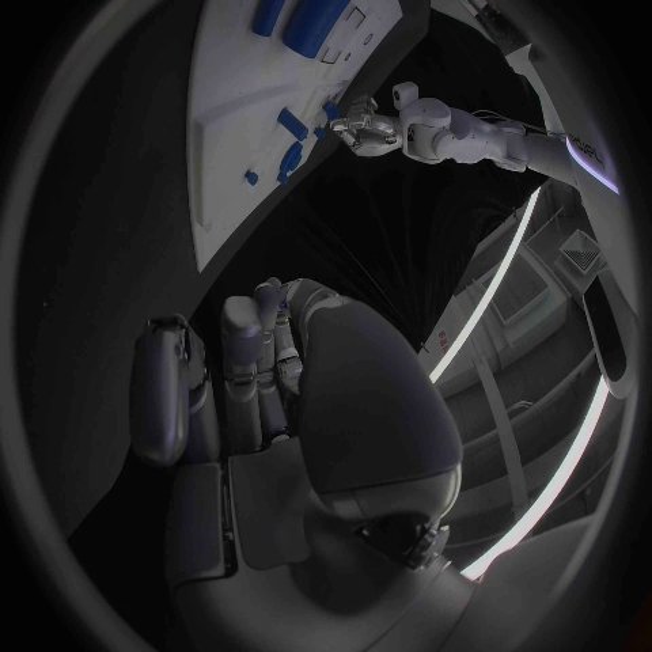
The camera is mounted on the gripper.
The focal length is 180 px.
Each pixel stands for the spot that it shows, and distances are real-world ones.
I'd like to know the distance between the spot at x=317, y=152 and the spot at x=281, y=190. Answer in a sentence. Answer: The distance of the spot at x=317, y=152 from the spot at x=281, y=190 is about 19.0 centimetres.
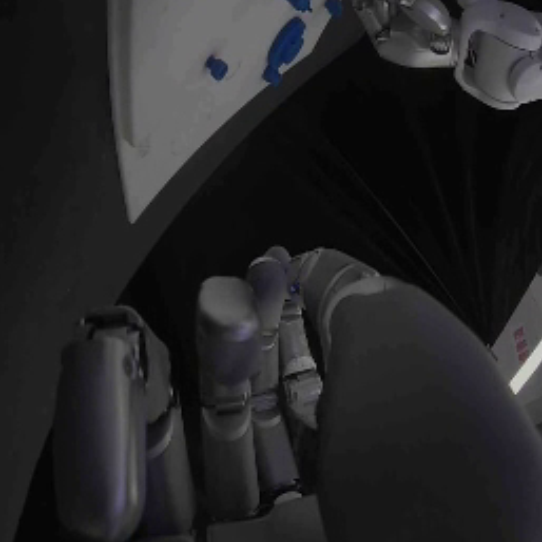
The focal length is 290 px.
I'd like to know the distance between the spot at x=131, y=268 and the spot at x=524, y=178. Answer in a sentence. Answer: The distance of the spot at x=131, y=268 from the spot at x=524, y=178 is about 122.4 centimetres.
